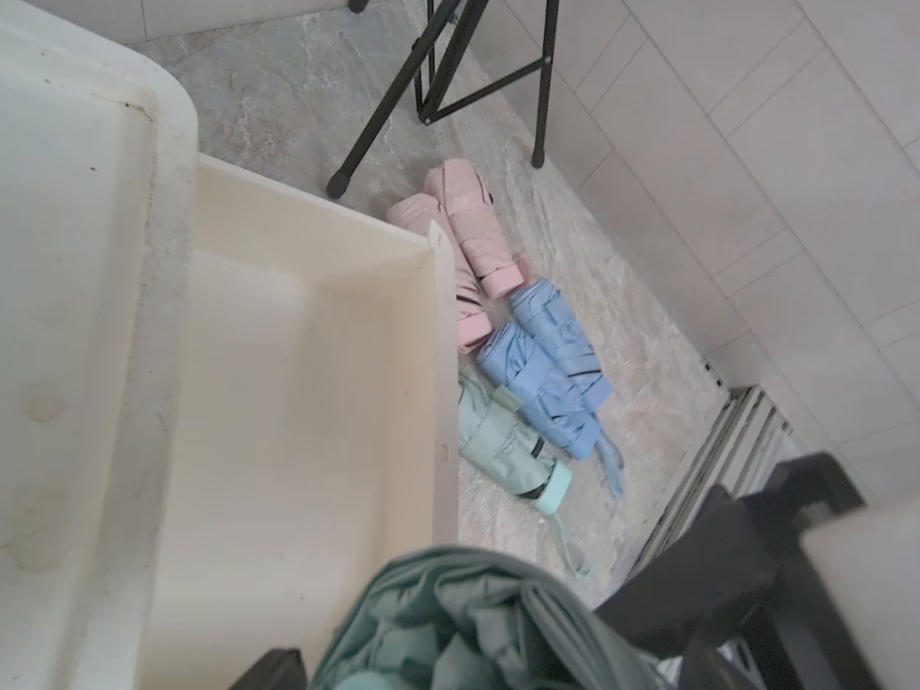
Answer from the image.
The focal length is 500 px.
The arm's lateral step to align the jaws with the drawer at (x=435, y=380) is 3 cm to the left.
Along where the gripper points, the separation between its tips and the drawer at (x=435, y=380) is 17 cm.
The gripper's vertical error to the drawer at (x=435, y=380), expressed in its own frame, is 3 cm down.
